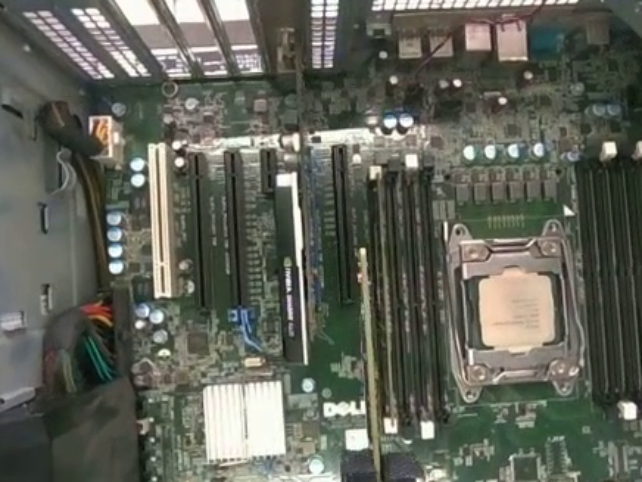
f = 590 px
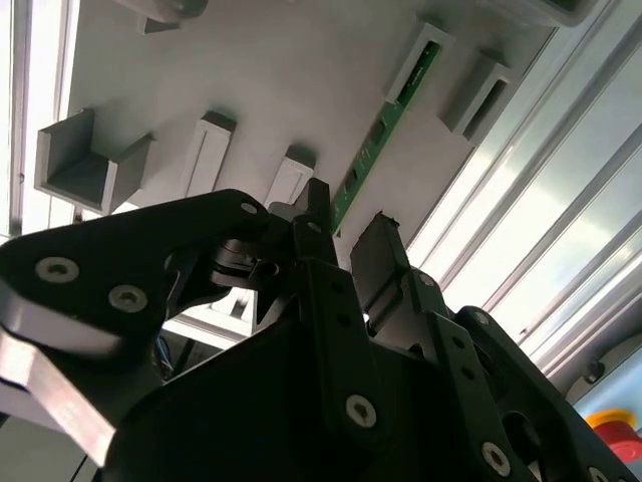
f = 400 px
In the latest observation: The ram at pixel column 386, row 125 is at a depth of 0.192m.
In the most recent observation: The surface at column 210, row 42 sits 0.192m from the camera.
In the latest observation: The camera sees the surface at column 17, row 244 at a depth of 0.069m.
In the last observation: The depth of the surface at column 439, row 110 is 0.204m.
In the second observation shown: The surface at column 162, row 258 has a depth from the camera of 0.082m.
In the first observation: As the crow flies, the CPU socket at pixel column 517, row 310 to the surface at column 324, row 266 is 0.113m.
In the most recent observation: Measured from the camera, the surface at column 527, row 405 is 0.096m away.
